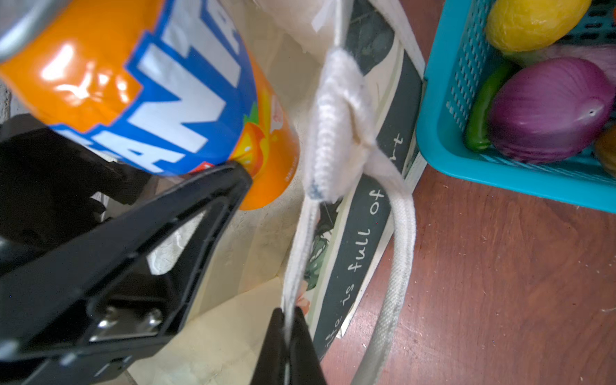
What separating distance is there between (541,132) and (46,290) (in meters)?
0.284

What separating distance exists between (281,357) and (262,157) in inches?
2.84

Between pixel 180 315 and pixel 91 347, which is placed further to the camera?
pixel 180 315

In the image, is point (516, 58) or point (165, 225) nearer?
point (165, 225)

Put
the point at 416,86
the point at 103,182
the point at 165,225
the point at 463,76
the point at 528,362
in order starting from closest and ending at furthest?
the point at 165,225 < the point at 103,182 < the point at 416,86 < the point at 463,76 < the point at 528,362

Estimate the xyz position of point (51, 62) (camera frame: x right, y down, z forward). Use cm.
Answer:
(-5.7, -2.7, 4.6)

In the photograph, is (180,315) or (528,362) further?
(528,362)

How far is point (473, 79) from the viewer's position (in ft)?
0.759

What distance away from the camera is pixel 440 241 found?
0.274 meters

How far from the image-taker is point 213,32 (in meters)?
0.066

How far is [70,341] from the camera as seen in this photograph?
0.195ft

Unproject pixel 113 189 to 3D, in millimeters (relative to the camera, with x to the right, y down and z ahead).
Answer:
(-113, -1, 126)

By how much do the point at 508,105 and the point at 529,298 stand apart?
0.171 metres

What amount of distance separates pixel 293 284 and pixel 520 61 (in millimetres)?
272

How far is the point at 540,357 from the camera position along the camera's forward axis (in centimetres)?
24.1

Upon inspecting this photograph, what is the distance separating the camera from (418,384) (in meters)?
0.283

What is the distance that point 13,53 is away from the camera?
44mm

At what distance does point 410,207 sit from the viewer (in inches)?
3.76

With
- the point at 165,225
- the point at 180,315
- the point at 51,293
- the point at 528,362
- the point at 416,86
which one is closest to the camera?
the point at 51,293

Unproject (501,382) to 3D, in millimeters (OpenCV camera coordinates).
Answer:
(187, 173, 252)

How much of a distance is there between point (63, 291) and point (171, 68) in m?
0.061

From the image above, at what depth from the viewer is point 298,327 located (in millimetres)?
81

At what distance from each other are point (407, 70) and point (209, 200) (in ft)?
0.452
